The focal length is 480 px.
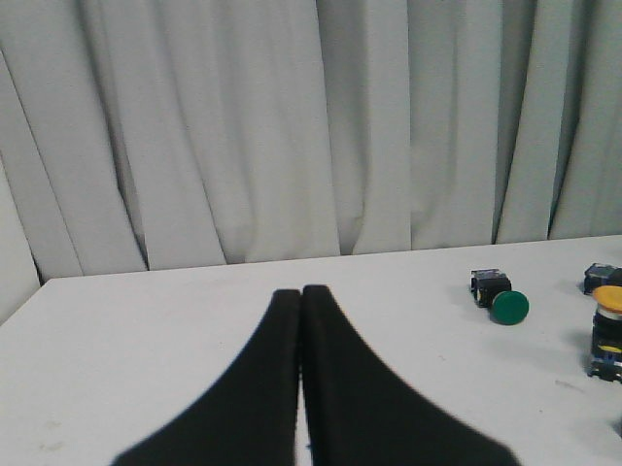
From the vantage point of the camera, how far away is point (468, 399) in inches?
17.06

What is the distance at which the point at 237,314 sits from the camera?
23.66 inches

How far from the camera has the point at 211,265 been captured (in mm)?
722

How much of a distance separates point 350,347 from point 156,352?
19.92 inches

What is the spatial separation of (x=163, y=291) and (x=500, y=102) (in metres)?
0.519

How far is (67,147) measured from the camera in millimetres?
635

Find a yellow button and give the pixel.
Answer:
(608,329)

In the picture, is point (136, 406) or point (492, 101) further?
point (492, 101)

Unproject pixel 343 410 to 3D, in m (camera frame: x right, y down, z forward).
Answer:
(0.004, 0.028, 0.066)

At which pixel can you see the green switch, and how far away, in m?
(499, 296), 0.503 m

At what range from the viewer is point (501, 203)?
2.238ft

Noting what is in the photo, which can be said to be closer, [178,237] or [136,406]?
[136,406]

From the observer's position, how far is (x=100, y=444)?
415 mm

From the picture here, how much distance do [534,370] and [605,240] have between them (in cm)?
34.5

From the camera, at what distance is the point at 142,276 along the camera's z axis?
0.717 m

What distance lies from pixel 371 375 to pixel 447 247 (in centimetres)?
66.1

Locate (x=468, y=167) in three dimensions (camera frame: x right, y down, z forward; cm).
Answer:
(21.2, -5.9, 64.4)

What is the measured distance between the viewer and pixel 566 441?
0.376 meters
